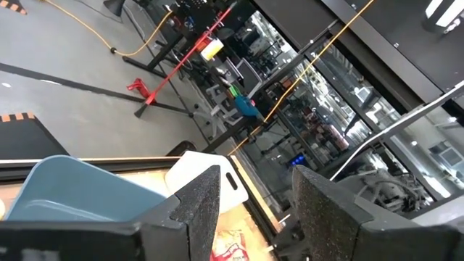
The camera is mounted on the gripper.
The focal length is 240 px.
Question: Which horizontal and vertical shift centers the end effector on the teal bin at [71, 191]?
Answer: left: 9.0 inches, then down: 4.9 inches

Question: how far in front of the tool tip is the teal bin at [71, 191], along the approach
Answer: approx. 6.7 inches

